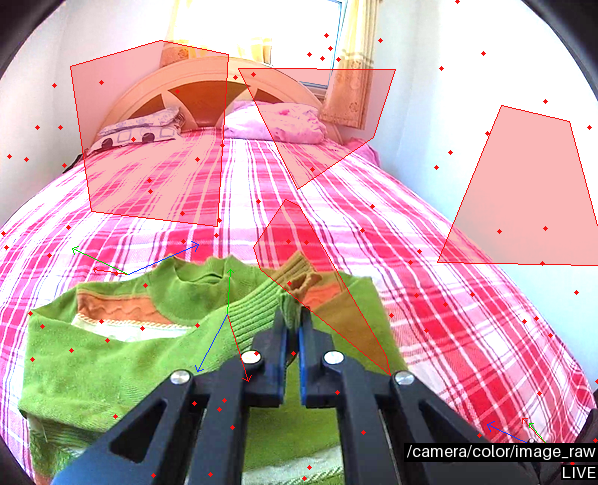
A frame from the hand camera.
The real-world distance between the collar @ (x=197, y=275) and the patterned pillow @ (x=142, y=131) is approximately 123.6 centimeters.
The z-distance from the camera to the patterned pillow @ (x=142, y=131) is 94.5 centimeters.
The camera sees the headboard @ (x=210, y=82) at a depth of 110.7 centimeters.
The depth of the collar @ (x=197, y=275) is 26.4 centimeters.
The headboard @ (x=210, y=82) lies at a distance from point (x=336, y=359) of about 165.1 centimeters.
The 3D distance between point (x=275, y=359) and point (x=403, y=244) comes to 39.3 centimeters.
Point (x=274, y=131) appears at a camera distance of 104.3 centimeters.
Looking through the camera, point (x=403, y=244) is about 40.1 centimeters away.
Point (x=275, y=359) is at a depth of 8.0 centimeters.
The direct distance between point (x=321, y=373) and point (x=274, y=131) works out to 118.5 centimeters.
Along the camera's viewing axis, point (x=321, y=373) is 7.4 centimeters out.
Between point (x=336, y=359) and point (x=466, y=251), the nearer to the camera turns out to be point (x=336, y=359).
